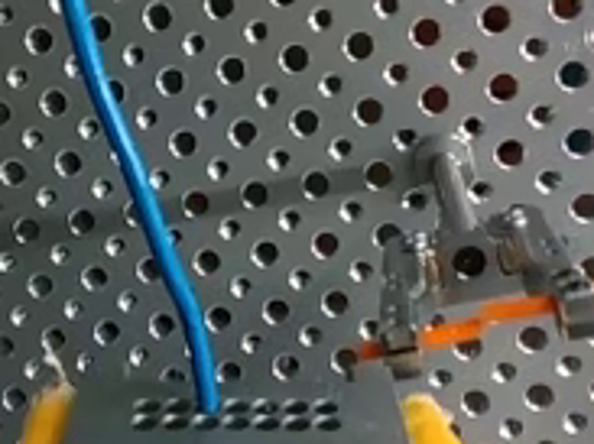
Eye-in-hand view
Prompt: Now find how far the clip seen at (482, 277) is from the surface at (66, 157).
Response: 17.8 cm

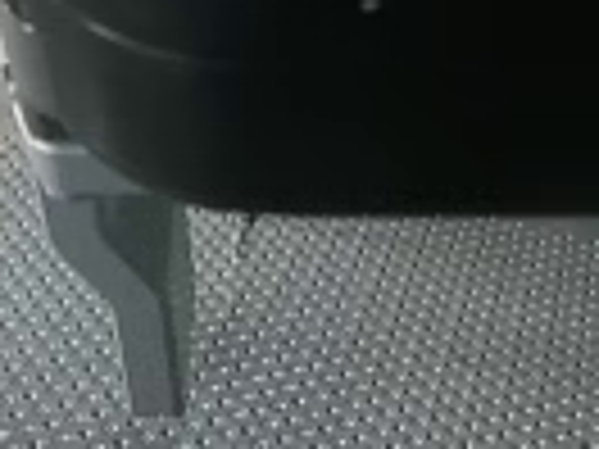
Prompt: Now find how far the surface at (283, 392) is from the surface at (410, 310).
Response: 14.0 cm

